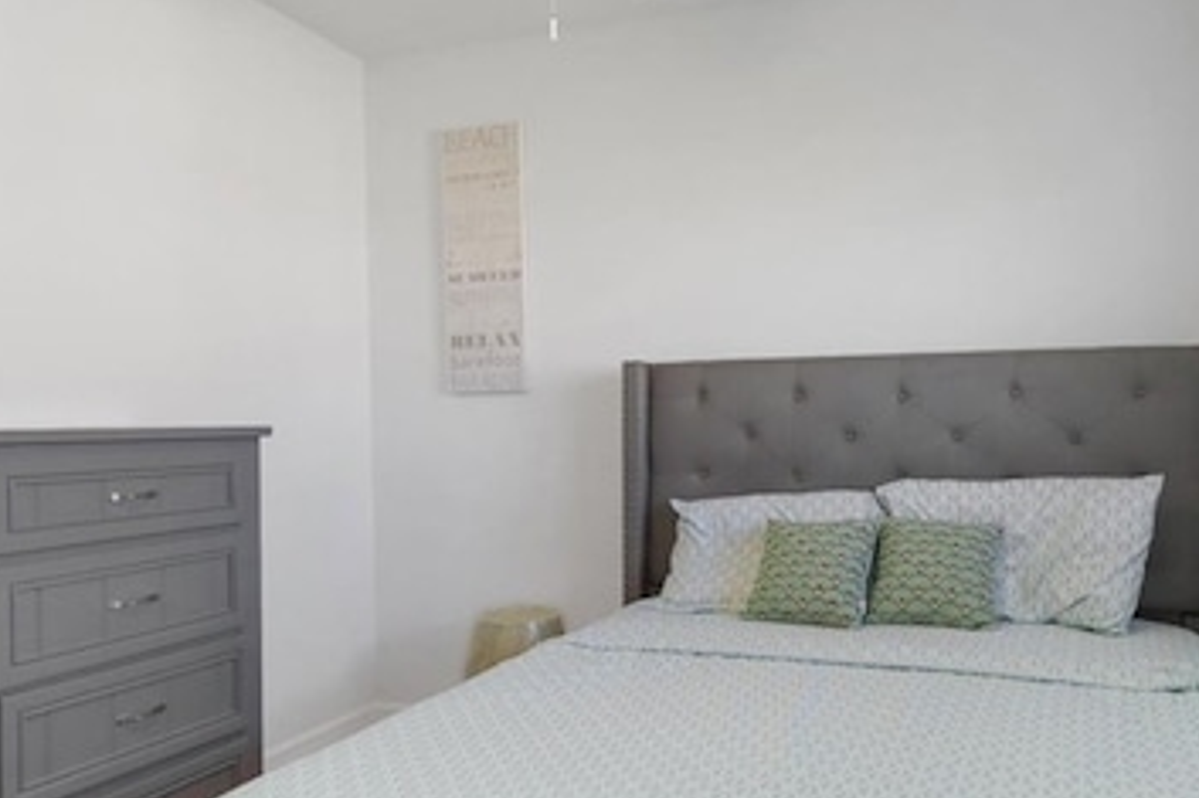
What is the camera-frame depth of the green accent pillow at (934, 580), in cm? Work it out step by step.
Edge pixels: (871, 576), (1000, 576)
Real size across the line of sight ≈ 31.7 cm
Size in the image = 1000 − 871 = 129 px
Focal length ≈ 1000 px
Distance = focal length × real size ÷ size in the image = 1000 × 31.7 ÷ 129 = 245.7 cm
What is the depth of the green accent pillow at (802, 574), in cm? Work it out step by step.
Edge pixels: (754, 574), (872, 574)
Real size across the line of sight ≈ 30.1 cm
Size in the image = 872 − 754 = 118 px
Distance = focal length × real size ÷ size in the image = 1000 × 30.1 ÷ 118 = 255.1 cm
